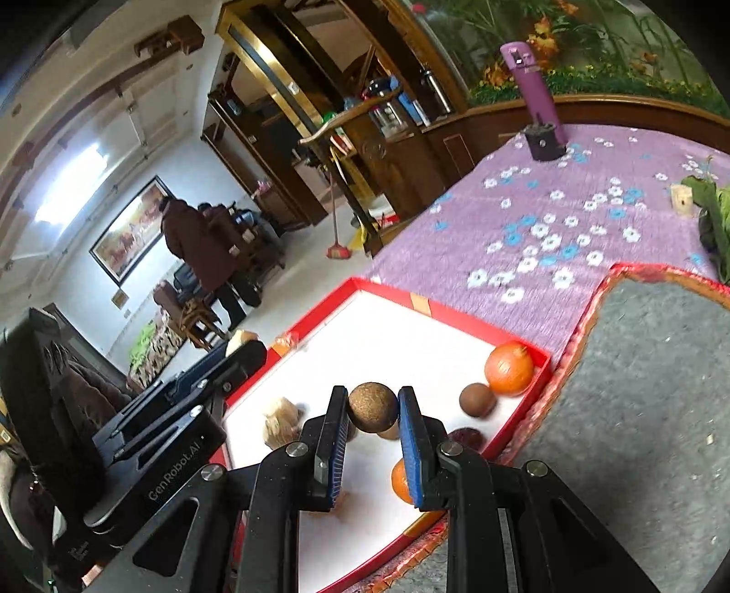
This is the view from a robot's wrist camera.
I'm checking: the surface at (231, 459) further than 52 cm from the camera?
no
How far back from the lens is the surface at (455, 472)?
7 cm
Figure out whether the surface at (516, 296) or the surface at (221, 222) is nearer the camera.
the surface at (516, 296)
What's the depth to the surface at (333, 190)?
447 cm
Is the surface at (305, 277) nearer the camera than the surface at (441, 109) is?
no
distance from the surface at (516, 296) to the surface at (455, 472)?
20 cm
